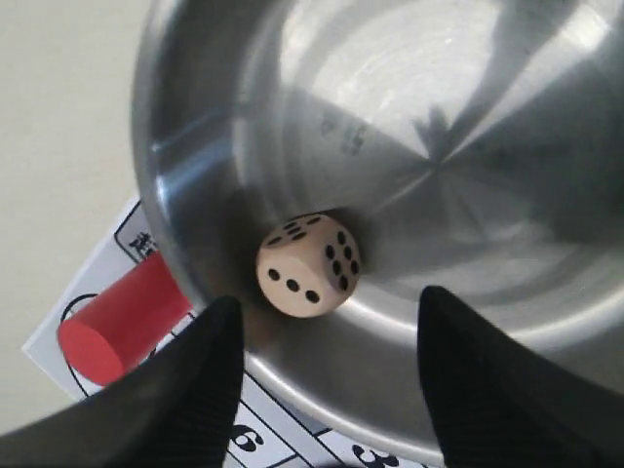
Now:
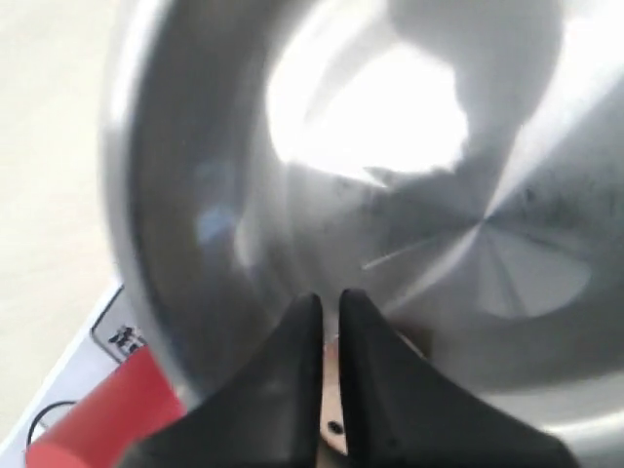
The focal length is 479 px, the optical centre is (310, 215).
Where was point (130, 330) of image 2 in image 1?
[147, 236]
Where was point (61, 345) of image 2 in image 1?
[89, 246]
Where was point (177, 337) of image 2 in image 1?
[184, 241]
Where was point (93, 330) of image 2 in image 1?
[116, 234]
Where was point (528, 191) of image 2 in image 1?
[479, 143]
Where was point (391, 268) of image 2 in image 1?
[364, 200]
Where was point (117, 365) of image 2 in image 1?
[135, 264]
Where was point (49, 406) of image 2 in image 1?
[78, 297]
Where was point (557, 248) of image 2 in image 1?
[498, 191]
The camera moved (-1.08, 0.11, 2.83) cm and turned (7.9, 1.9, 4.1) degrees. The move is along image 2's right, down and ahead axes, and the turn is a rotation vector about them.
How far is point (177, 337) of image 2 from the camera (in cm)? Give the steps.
In image 1: (184, 241)
Lens distortion: small
Without the rotation = (184, 241) rotated by (-7.9, -1.9, -4.1) degrees = (169, 319)
Shift in y = 319 − 337 = -18 px
Pixels from centre = 319 − 215 = 104 px
Depth = (focal length × move down − pixels from centre × move ahead) / shift = (479 × 0.11 − 104 × 2.83) / (-18) = (52.69 − 294.32) / (-18) = -241.63 / (-18) = 13.4 cm
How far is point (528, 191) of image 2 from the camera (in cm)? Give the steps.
In image 1: (479, 143)
Lens distortion: small
Without the rotation = (479, 143) rotated by (-7.9, -1.9, -4.1) degrees = (456, 199)
Shift in x = 456 − 528 = -72 px
Pixels from centre = 456 − 310 = 146 px
Depth = (focal length × move right − pixels from centre × move ahead) / shift = (479 × (-1.08) − 146 × 2.83) / (-72) = (-517.32 − 413.18) / (-72) = -930.5 / (-72) = 12.9 cm
